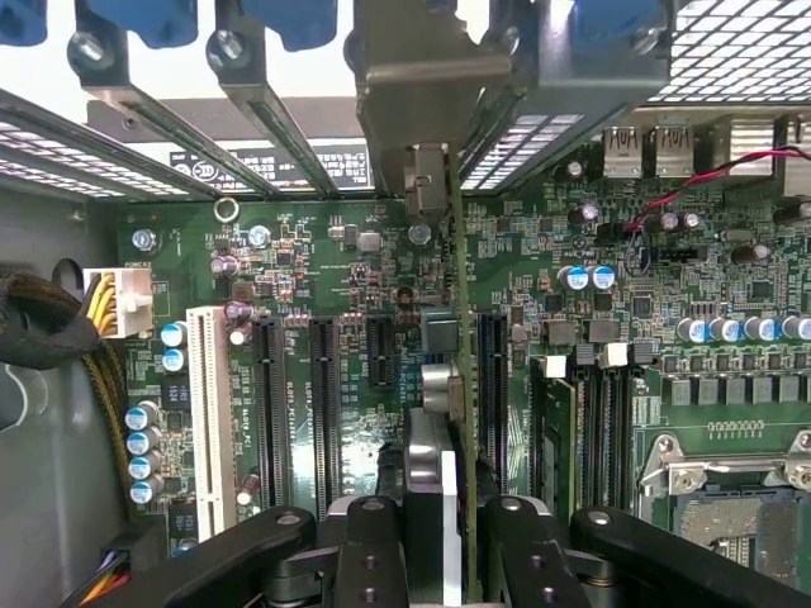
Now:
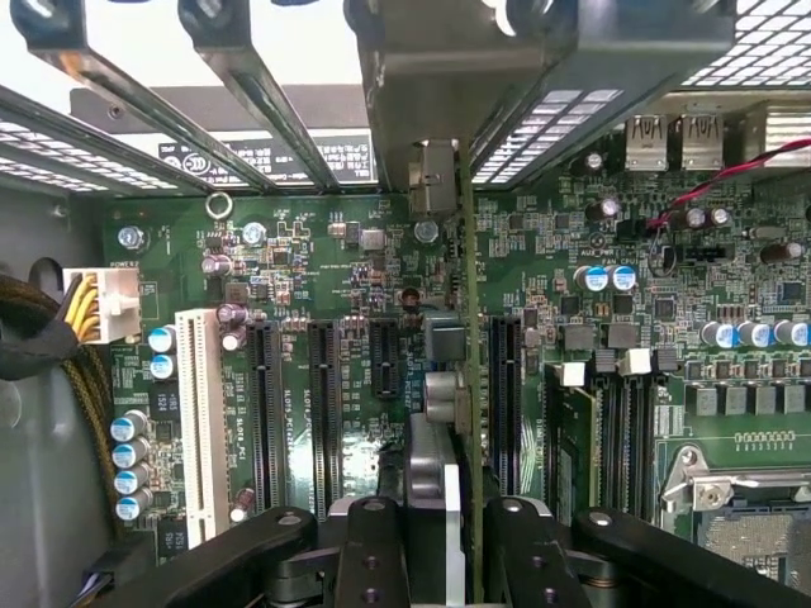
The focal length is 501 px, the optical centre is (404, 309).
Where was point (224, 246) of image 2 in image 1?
[231, 247]
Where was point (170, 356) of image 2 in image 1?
[181, 350]
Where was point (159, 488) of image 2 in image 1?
[169, 474]
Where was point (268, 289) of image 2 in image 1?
[271, 288]
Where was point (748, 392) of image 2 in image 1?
[719, 383]
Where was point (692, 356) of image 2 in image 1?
[668, 350]
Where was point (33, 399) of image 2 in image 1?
[55, 389]
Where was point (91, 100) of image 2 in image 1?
[107, 112]
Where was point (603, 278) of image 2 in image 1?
[584, 277]
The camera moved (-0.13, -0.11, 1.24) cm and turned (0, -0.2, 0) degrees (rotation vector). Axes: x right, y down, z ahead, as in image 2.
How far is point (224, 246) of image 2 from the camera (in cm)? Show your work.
In image 1: (231, 247)
Lens distortion: small
Corrected for the turn = (231, 247) rotated by (0, 0.2, 0) degrees = (233, 247)
Shift in x = 233 - 224 = 9 px, too small to triangulate
Depth by eye ≈ 16.9 cm
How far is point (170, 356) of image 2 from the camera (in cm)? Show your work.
In image 1: (181, 350)
Lens distortion: small
Corrected for the turn = (181, 350) rotated by (0, 0.2, 0) degrees = (183, 350)
Shift in x = 183 - 170 = 13 px
Pixels from centre = 183 - 404 = -221 px
Depth = (focal length × move right - pixels from centre × move ahead) / shift = (501 × (-0.13) - (-221) × 1.24) / 13 = (-65.13 - (-274.04)) / 13 = 208.91 / 13 = 16.1 cm
